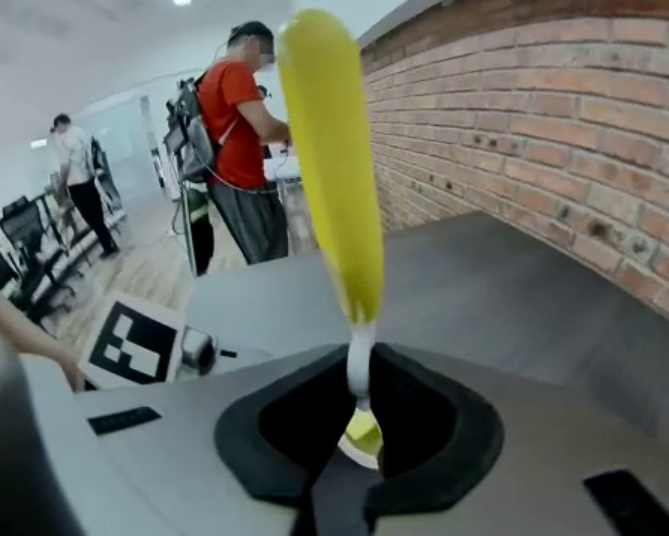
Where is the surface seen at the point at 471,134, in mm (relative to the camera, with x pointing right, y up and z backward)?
(408, 398, -527)

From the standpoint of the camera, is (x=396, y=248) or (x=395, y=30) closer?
(x=396, y=248)

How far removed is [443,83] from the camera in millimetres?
547

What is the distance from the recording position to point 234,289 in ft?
1.468

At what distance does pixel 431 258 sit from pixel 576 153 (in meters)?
0.399

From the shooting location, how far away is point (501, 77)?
1.156 ft

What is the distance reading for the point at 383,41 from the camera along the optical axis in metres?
0.750

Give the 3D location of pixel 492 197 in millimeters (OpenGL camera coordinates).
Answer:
(458, 196, -537)

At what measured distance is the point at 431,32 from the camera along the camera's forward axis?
1.589 feet

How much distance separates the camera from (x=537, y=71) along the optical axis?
10.27 inches

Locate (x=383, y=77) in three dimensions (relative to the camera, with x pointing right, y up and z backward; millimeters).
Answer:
(213, 938, -863)

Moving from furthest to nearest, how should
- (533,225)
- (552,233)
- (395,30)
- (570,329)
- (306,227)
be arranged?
(306,227), (395,30), (533,225), (552,233), (570,329)

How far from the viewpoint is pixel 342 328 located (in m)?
0.343

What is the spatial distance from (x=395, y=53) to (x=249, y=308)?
1128 mm

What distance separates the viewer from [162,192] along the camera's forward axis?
4.346 meters

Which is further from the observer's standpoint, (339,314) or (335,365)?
(339,314)

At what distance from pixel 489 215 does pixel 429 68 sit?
0.580m

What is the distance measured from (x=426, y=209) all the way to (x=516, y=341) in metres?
0.733

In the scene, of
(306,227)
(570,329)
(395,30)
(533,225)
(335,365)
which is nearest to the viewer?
(335,365)

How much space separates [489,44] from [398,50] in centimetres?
52.3

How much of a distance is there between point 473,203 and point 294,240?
5.337ft

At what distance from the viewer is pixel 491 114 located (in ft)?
1.426

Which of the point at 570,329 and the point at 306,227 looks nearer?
the point at 570,329
